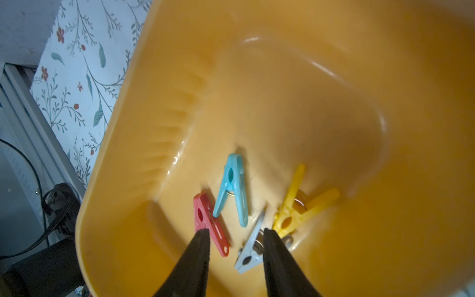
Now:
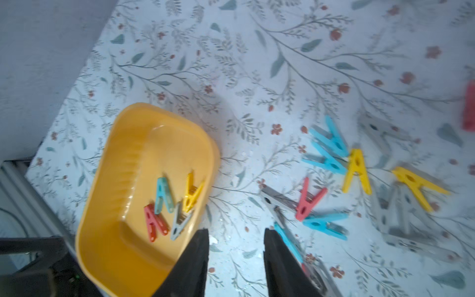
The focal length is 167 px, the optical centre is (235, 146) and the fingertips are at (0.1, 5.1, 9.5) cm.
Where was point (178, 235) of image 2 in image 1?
[251, 269]
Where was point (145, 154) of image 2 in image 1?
[206, 100]
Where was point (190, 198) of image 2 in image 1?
[294, 218]
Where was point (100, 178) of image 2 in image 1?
[120, 130]
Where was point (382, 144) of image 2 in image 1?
out of view
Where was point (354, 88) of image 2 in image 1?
out of view
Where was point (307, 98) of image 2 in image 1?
out of view
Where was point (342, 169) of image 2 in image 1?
out of view
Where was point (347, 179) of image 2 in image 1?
out of view
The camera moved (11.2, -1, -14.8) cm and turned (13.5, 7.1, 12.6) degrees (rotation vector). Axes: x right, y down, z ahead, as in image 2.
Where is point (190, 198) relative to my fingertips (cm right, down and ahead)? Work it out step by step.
In image 1: (294, 218)
Lens distortion: small
Without the rotation = (294, 218) rotated by (-13.5, -7.1, -12.6) degrees = (298, 251)
Parallax in x = 298 - 190 = 108 px
Pixels from centre = 298 - 235 = 63 px
Depth = (focal length * move right - pixels from centre * move ahead) / parallax = (167 * 11.2 - 63 * (-14.8)) / 108 = (1870.4 - (-932.4)) / 108 = 2802.8 / 108 = 26.0 cm
Right of the camera ≈ -6.9 cm
Down from the camera ≈ 7.7 cm
Offset = (right, down, depth) - fingertips = (-6.9, 7.7, 26.0) - (0.1, 5.1, 9.5) = (-7.0, 2.6, 16.5) cm
If I closed now, would that point be between the fingertips? no
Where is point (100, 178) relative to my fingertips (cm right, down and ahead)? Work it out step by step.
In image 1: (120, 130)
Lens distortion: small, but non-square pixels can throw off triangulation
Depth ≈ 24.1 cm
Right of the camera ≈ -19.6 cm
Down from the camera ≈ 4.4 cm
Offset = (right, down, depth) - fingertips = (-19.6, 4.4, 24.1) - (0.1, 5.1, 9.5) = (-19.7, -0.7, 14.6) cm
If I closed now, would that point be between the fingertips? no
